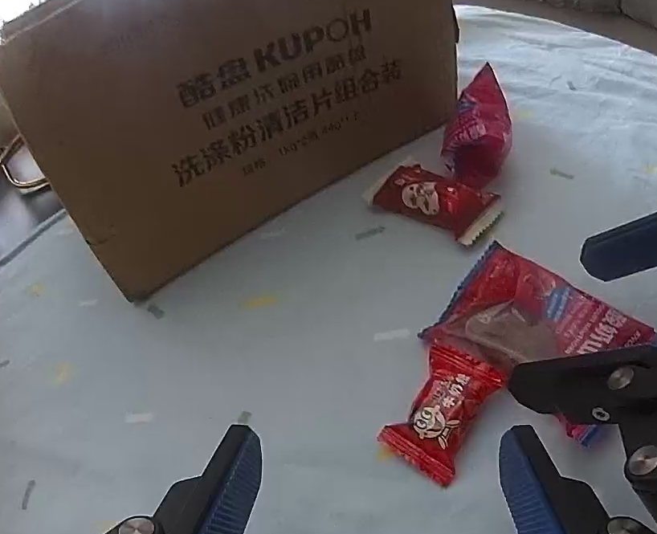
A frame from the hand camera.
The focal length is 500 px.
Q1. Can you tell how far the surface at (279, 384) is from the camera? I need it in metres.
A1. 0.191 meters.

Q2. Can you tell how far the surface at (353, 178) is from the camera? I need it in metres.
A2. 0.279 meters.

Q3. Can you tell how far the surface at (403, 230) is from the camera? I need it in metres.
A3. 0.238 meters.

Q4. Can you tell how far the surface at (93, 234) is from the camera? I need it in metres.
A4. 0.211 meters.

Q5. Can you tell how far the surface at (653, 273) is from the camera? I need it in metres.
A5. 0.182 meters.

